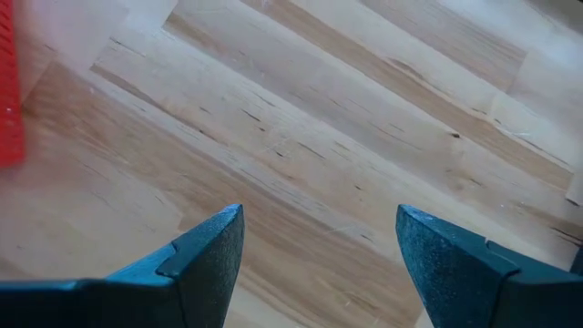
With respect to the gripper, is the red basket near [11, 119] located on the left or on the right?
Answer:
Relative to the gripper, the red basket near [11, 119] is on the left.
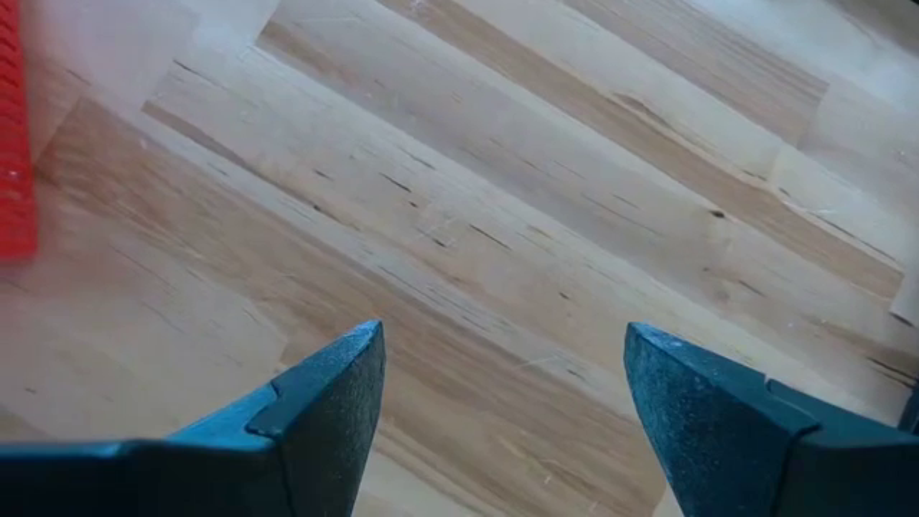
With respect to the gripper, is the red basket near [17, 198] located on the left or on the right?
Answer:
Relative to the gripper, the red basket near [17, 198] is on the left.
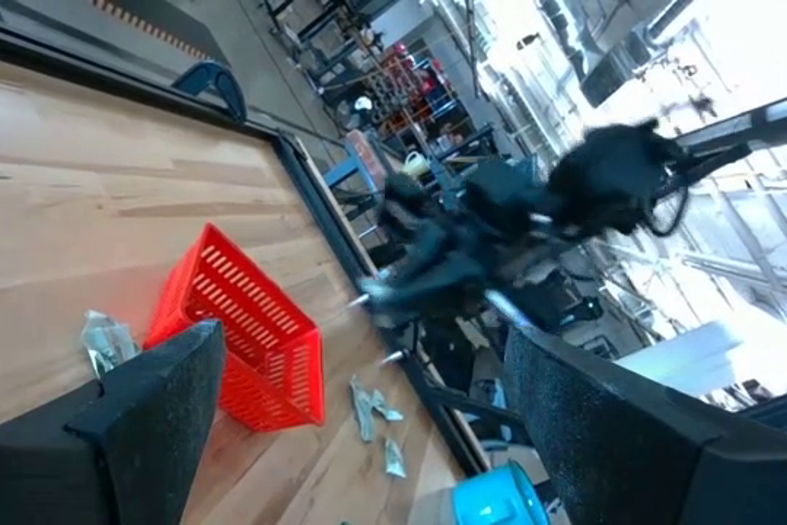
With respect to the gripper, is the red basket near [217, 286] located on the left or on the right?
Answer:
Relative to the gripper, the red basket near [217, 286] is on the left.
